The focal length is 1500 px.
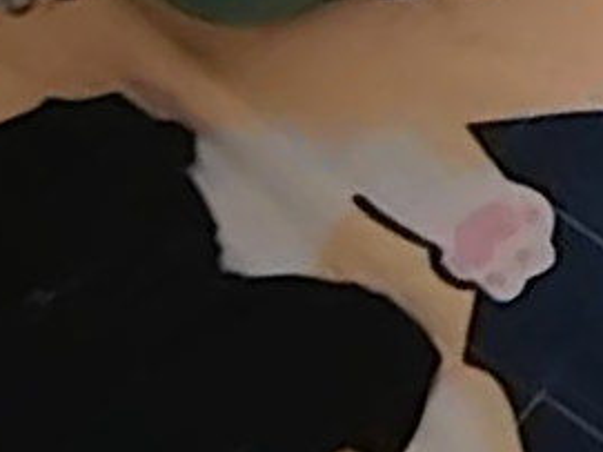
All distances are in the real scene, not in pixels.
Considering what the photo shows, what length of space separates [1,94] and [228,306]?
16.9cm

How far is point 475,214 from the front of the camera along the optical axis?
0.762 m

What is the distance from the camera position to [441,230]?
758mm

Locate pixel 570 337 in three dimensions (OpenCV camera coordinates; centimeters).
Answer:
(13.2, 5.4, 73.0)

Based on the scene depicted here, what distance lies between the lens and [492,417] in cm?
71.0

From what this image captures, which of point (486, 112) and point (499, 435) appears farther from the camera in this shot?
point (486, 112)

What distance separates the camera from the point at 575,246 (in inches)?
29.64

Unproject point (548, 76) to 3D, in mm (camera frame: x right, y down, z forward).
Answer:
(132, -80, 797)

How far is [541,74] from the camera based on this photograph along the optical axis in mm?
797

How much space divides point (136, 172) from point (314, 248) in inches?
4.00

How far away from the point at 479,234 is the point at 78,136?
0.696ft

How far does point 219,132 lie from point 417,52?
0.116 metres

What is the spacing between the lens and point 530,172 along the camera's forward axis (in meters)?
0.775

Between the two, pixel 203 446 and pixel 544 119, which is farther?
pixel 544 119

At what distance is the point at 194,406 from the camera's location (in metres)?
0.723

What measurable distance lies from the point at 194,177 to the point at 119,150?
42 millimetres

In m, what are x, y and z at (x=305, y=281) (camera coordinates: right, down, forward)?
(0.002, 0.028, 0.744)

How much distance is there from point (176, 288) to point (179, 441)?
7.9cm

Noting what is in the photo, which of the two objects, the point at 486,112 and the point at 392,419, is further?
the point at 486,112

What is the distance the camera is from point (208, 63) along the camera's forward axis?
0.803 metres

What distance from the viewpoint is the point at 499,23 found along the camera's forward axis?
0.810 m
